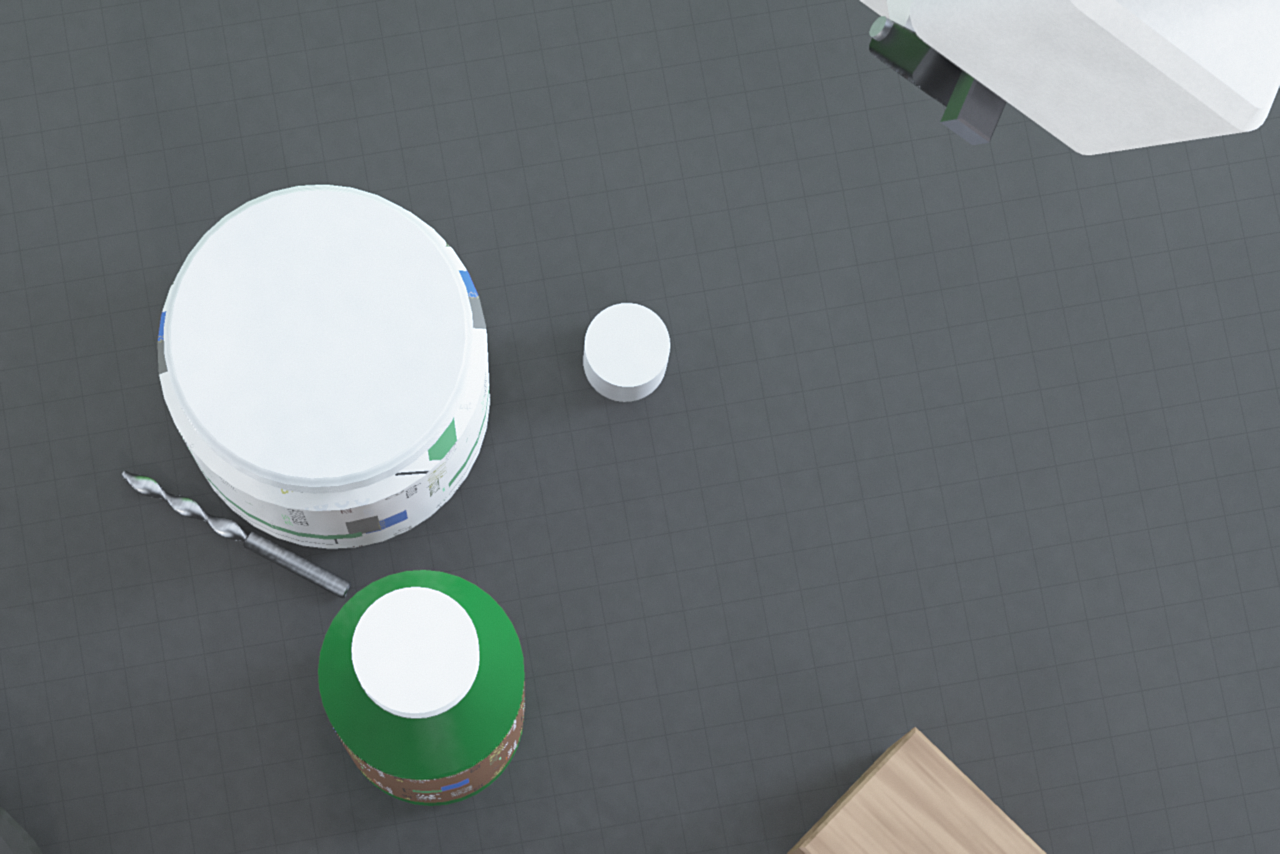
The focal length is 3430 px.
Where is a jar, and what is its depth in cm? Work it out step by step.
Location: (326, 365)
Edge pixels: (160, 375), (487, 358)
Apparent size = √((487 − 160)² + (375 − 358)²) = 327 px
True size ≈ 8.7 cm
Depth = focal length × true size ÷ apparent size = 3430 × 8.7 ÷ 327 = 91.3 cm
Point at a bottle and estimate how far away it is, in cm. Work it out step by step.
Location: (424, 686)
Edge pixels: (319, 688), (524, 688)
Apparent size = 524 − 319 = 205 px
True size ≈ 5.1 cm
Depth = focal length × true size ÷ apparent size = 3430 × 5.1 ÷ 205 = 85.3 cm
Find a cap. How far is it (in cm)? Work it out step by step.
Location: (626, 352)
Edge pixels: (618, 400), (634, 304)
Apparent size = √((634 − 618)² + (400 − 304)²) = 97 px
True size ≈ 2.9 cm
Depth = focal length × true size ÷ apparent size = 3430 × 2.9 ÷ 97 = 102.5 cm
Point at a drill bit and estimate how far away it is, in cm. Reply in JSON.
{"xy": [249, 539], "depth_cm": 97.7}
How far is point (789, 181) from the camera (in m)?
1.007
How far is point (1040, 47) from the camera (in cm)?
58.0
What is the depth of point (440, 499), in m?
0.968
